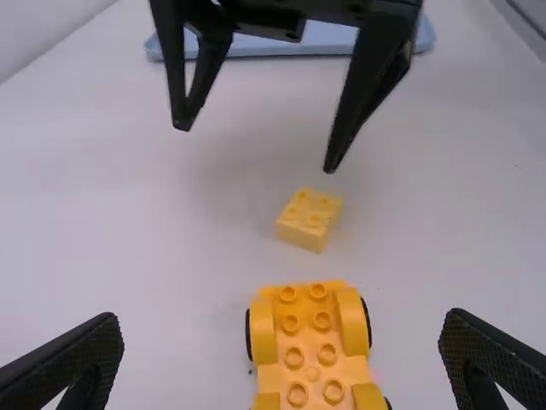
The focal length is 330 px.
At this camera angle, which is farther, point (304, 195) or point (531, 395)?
point (304, 195)

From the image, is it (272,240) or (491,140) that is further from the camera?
(491,140)

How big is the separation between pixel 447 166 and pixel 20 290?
32.3cm

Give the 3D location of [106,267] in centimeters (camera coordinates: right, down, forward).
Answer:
(-11.9, 4.0, 22.5)

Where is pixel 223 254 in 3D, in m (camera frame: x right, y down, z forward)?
(-0.038, 0.031, 0.226)

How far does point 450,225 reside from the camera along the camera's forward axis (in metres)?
0.229

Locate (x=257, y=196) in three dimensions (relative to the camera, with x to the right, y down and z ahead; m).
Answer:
(-0.018, -0.010, 0.261)

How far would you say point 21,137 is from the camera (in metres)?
0.346

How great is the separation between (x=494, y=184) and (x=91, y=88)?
44.7cm

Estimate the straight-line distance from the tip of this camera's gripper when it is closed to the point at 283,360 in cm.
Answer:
7.2

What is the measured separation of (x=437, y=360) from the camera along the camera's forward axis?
0.172 m

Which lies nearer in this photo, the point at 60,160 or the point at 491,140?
the point at 491,140

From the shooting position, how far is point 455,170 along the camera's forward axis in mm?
264

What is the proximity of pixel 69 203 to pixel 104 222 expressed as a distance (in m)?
0.045

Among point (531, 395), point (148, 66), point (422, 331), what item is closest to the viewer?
point (531, 395)

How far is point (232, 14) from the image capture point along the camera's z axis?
207 mm

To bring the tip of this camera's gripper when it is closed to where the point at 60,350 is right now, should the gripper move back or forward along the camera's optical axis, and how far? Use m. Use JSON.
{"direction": "back", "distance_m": 0.025}

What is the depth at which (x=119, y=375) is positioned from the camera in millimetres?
178

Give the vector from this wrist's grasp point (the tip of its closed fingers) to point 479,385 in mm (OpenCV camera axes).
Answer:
(48, 9, -14)

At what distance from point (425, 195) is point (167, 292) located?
195 millimetres

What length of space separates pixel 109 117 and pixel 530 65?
0.468 metres

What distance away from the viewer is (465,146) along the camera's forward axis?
283 mm

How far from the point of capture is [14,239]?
0.249m

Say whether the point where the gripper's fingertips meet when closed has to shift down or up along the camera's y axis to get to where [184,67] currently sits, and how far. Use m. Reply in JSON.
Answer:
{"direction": "up", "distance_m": 0.114}

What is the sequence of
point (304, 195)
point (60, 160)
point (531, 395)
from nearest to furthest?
point (531, 395) → point (304, 195) → point (60, 160)

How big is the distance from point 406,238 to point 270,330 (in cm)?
11.9

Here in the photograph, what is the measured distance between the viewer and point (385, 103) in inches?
13.24
